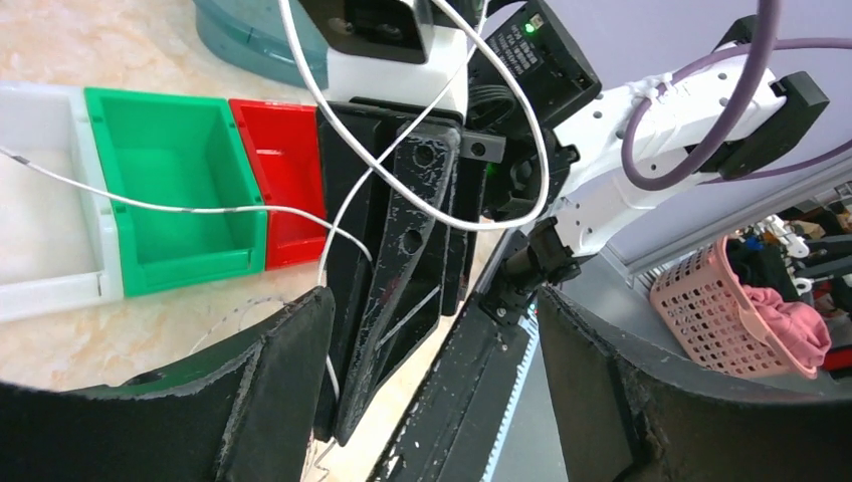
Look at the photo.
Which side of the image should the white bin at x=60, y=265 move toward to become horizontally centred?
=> right
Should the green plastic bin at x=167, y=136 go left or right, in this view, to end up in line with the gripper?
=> right
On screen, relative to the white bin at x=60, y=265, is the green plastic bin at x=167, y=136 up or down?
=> up
